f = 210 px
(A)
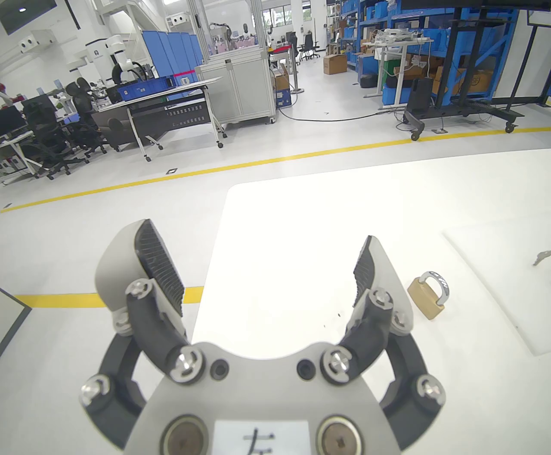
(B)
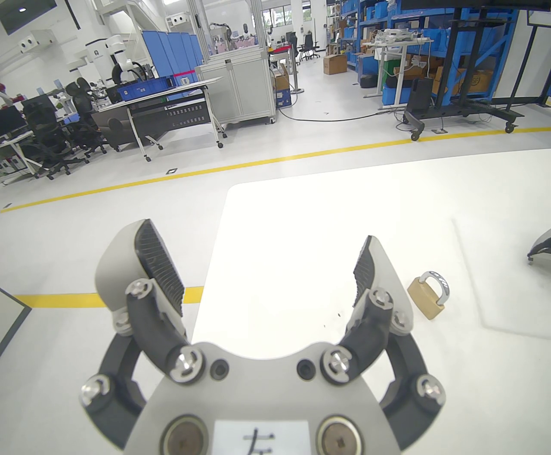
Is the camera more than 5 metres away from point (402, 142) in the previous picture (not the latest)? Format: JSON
{"result": false}

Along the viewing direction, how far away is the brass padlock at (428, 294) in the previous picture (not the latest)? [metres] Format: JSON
{"result_m": 0.24}

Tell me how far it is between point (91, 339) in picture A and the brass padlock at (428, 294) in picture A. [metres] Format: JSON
{"result_m": 1.46}

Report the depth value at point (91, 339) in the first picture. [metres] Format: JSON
{"result_m": 1.02}

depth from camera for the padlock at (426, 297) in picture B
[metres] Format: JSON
{"result_m": 0.24}

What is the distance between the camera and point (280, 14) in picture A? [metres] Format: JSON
{"result_m": 5.19}

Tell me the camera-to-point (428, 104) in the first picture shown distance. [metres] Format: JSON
{"result_m": 1.90}

